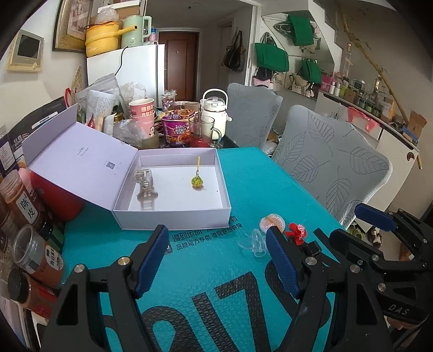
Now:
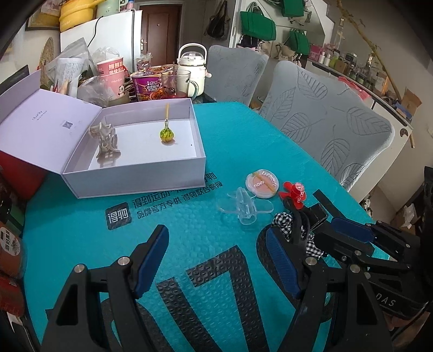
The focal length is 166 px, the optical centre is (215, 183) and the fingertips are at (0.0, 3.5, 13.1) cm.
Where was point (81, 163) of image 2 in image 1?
[125, 201]
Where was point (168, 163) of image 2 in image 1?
[201, 211]
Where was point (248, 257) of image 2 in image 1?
[259, 280]
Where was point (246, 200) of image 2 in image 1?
[259, 238]
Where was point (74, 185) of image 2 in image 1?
[120, 219]
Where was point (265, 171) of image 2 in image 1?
[275, 215]
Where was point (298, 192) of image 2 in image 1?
[300, 232]
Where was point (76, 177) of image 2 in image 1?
[124, 214]
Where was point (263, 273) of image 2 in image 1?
[269, 291]
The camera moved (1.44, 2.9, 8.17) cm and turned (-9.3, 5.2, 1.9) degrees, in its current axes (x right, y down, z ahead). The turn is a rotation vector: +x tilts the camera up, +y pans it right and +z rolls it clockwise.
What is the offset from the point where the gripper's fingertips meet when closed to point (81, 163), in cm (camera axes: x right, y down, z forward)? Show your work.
Same point in image 1: (125, 201)
Lens distortion: too large to triangulate
Depth ≈ 22.4 cm
Right of the camera ≈ -23.9 cm
Down from the camera ≈ -3.4 cm
From the fingertips = (right, down, depth) − fingertips = (-23.9, -3.4, 22.4) − (0.0, 3.5, 13.1) = (-23.9, -6.9, 9.3) cm
Would closing now pinch that exact spot? no
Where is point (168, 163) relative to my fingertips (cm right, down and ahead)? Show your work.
Same point in image 1: (201, 211)
Lens distortion: small
With the camera's turn undone = (201, 211) rotated by (9.3, -5.2, -1.9) degrees = (186, 185)
Disparity in y = 185 − 163 = 22 px
Pixels from centre = 185 − 183 = 2 px
Depth = (focal length × move down − pixels from centre × move ahead) ÷ disparity = (166 × 2.9 − 2 × 8.17) ÷ 22 = (481.4 − 16.34) ÷ 22 = 465.06 ÷ 22 = 21.1 cm
Right of the camera ≈ -6.2 cm
Down from the camera ≈ -2.6 cm
From the fingertips = (right, down, depth) − fingertips = (-6.2, -2.6, 21.1) − (0.0, 3.5, 13.1) = (-6.2, -6.1, 8.0) cm
Would closing now pinch that exact spot? no
